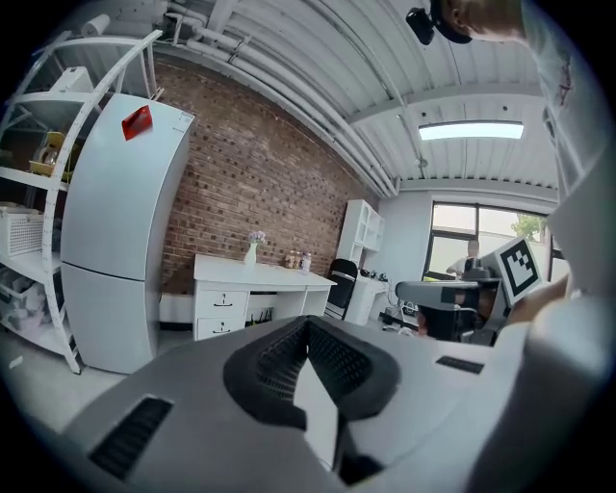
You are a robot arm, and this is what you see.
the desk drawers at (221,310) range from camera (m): 0.8
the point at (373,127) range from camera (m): 1.6
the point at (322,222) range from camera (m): 2.0
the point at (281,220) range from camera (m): 1.6
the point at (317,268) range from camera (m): 2.0
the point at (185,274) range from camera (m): 1.0
